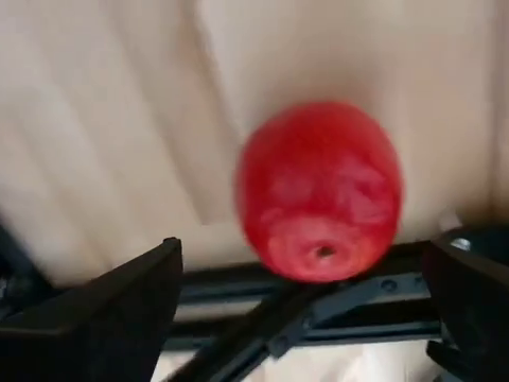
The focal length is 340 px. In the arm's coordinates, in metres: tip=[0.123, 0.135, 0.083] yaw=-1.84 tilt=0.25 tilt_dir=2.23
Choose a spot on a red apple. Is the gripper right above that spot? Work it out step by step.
Red apple: pixel (321, 191)
Going straight down, the gripper lands at: (312, 209)
Gap right in the image ≈ 0.003 m
Gap up in the image ≈ 0.006 m
Image right, in the arm's axes = (cos(yaw), sin(yaw)) = (cos(-1.84), sin(-1.84)) = (-0.266, -0.964)
Image up, in the arm's axes = (-sin(yaw), cos(yaw)) = (0.964, -0.266)
Move = gap right * image right + gap up * image up = 0.003 * (-0.266, -0.964) + 0.006 * (0.964, -0.266) = (0.005, -0.004) m
Target = tip + move = (0.123, 0.135) + (0.005, -0.004) = (0.128, 0.131) m
Length of the move = sqrt(0.005^2 + (-0.004)^2) = 0.006 m
Lined up (within 0.02 m)? 0.006 < 0.02, so yes
